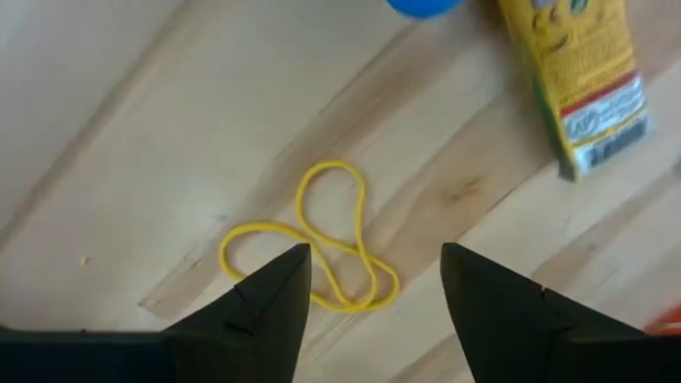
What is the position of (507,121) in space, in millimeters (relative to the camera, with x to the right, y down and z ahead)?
(67, -28, 142)

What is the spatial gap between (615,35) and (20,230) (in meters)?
0.223

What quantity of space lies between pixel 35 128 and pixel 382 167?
0.125m

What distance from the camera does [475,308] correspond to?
8.4 cm

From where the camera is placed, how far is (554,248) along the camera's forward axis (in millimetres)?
172

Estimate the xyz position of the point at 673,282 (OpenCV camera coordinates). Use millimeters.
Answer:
(183, 50, 191)

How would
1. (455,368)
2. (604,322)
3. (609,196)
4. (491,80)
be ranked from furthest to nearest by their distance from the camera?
(455,368), (609,196), (491,80), (604,322)

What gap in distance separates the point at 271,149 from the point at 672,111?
167 millimetres

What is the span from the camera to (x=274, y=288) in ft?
0.242

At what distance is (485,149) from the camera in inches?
5.75

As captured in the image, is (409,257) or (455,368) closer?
(409,257)

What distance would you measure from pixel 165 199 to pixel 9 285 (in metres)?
0.078

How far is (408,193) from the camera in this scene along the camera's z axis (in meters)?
0.151

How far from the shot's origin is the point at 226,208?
0.476 ft

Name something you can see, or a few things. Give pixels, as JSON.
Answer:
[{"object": "thin yellow rubber band", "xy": [320, 258]}]

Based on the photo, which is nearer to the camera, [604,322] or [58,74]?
[604,322]

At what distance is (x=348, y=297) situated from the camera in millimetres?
171

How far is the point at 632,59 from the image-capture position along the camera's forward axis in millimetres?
116
